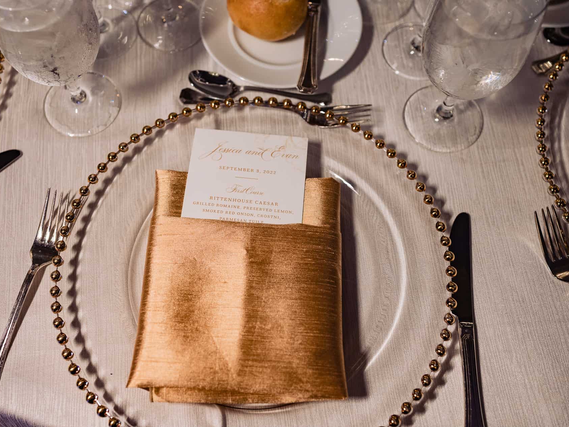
the folded gold napkin at table edge located at (241, 304) - width = 173 millimetres.
the silver spoon located at (232, 88) long side = 142 millimetres.
the fork tine located at (542, 240) breadth = 5 millimetres.
approx. length of the goblet base located at (439, 121) = 78 millimetres.
the fork tine located at (542, 240) span = 46 millimetres.
